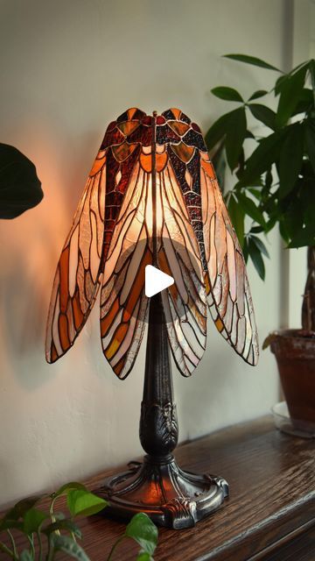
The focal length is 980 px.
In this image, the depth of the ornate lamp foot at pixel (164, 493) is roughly 1.17 m.
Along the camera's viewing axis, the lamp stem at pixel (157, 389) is 1.20 m out.
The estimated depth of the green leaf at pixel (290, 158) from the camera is 1.39 m.
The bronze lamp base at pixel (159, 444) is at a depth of 1.19 m.
